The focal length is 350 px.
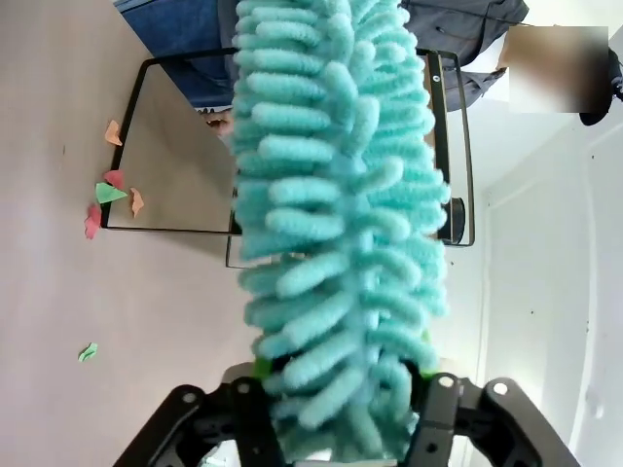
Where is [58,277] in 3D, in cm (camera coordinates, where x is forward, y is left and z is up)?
(25.8, 22.7, -3.5)

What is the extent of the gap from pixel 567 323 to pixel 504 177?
1.576 m

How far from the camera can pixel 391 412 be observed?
9.9 cm

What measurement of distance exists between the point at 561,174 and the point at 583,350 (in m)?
1.301

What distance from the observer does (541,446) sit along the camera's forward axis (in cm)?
6.4

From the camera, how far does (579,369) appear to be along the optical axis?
1755 millimetres

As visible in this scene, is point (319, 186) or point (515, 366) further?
point (515, 366)

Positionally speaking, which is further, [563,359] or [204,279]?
[563,359]

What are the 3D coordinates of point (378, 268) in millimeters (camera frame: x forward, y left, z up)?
(104, -20, -9)

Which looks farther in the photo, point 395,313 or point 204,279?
point 204,279

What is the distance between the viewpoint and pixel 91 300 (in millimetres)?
307

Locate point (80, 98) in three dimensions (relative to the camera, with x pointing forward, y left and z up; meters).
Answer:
(0.263, 0.217, 0.132)

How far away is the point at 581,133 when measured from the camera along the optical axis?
6.154ft

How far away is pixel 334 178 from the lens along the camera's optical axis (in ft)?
0.342

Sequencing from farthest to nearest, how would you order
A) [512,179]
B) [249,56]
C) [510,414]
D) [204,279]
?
[512,179], [204,279], [249,56], [510,414]

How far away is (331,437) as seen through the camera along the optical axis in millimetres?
98

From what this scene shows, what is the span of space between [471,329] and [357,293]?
3.697 meters

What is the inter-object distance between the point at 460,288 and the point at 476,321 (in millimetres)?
386

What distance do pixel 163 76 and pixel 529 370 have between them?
10.090ft

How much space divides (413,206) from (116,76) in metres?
0.354

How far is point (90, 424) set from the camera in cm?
28.1

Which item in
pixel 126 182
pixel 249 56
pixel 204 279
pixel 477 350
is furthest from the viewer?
pixel 477 350

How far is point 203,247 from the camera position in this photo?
59.9cm
